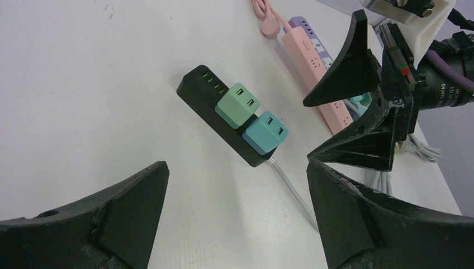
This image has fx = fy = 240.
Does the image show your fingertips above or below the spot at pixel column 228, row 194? Above.
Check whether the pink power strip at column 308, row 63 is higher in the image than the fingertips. Yes.
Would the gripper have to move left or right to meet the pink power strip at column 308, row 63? Right.
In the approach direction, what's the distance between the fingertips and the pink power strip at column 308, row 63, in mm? 290 mm.
